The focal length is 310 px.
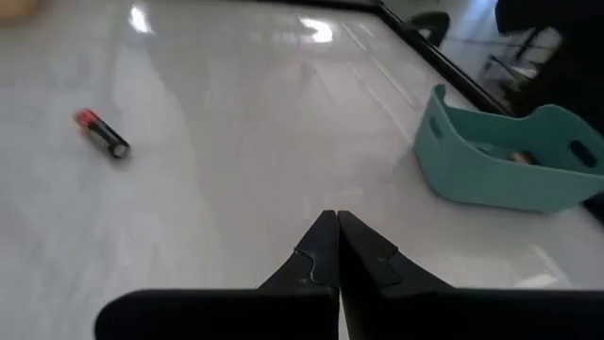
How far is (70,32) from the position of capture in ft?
1.05

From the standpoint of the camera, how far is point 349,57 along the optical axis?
42.0 centimetres

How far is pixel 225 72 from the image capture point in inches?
12.97

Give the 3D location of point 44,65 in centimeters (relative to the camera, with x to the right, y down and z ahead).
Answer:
(-23.7, -9.7, 27.6)

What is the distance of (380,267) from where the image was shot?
6.5 cm

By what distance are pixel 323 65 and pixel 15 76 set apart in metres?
0.30

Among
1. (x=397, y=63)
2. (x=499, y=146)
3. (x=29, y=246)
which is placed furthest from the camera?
(x=397, y=63)

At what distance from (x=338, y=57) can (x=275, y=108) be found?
6.36 inches

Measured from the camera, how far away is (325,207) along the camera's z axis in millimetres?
230

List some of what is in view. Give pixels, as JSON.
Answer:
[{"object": "teal bin", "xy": [511, 161]}]

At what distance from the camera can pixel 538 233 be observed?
0.839 ft

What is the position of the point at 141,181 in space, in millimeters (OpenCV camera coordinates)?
(-114, 7, 211)

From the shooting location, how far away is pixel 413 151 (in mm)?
300

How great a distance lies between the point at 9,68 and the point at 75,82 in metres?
0.05

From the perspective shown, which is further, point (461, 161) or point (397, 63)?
point (397, 63)

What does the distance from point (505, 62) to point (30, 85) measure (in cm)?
334.2

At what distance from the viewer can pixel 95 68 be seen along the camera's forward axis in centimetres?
28.9

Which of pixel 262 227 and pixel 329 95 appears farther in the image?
pixel 329 95
